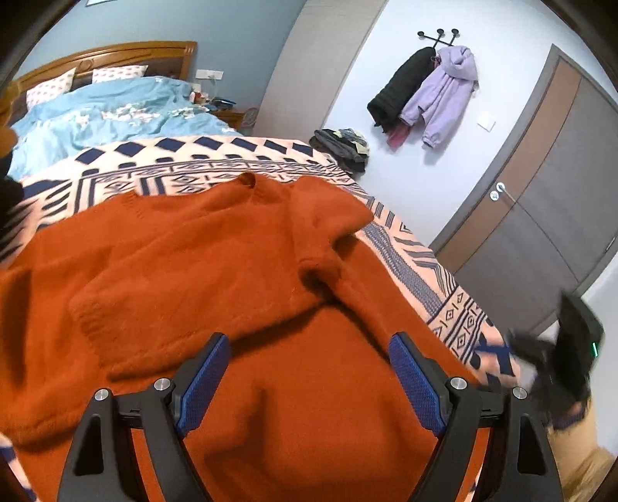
The patterned blanket located at (x=420, y=270) lies at roughly 35.6 centimeters from the camera.
The front-to-back separation from the rust-orange sweater located at (x=216, y=254) back to the lilac jacket located at (x=443, y=89) is 62.1 centimeters.
The direct distance between the rust-orange sweater located at (x=216, y=254) and the patterned blanket located at (x=420, y=270) works out to 30.7 centimeters.
From the lens, pixel (x=412, y=167) is about 123.2 centimeters away.
